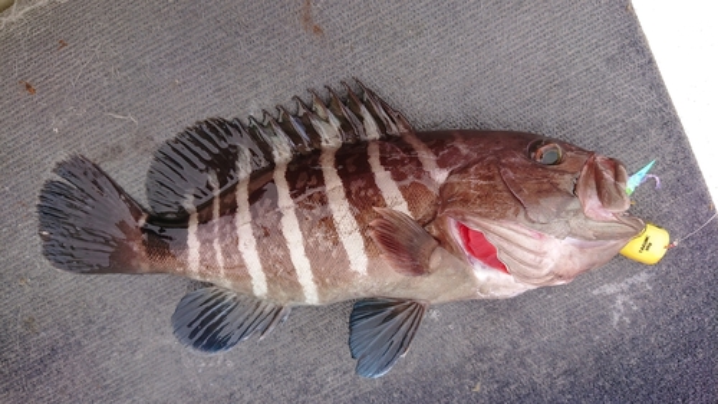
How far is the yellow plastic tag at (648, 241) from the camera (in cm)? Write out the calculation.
Edges: (665, 229), (634, 261)
True span ≈ 3.4 cm
Apparent span = √((665 − 634)² + (261 − 229)²) = 45 px
Focal length ≈ 530 px
Distance from the camera = focal length × true span ÷ apparent span = 530 × 3.4 ÷ 45 = 40.0 cm
